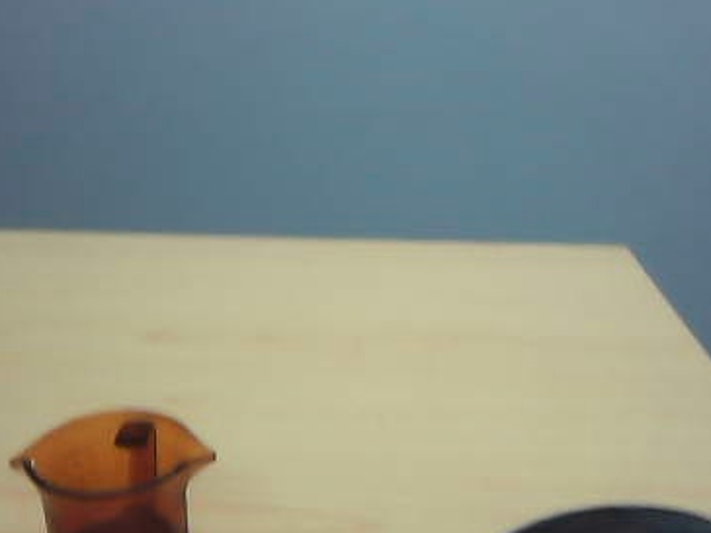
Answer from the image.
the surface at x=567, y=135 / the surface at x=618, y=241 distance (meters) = 0.27
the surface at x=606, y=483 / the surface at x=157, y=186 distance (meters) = 1.51
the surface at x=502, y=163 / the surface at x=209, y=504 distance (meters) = 1.51
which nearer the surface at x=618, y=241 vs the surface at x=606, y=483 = surface at x=606, y=483
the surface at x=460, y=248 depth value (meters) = 0.72
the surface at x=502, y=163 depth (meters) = 1.82
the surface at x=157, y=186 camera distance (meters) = 1.80
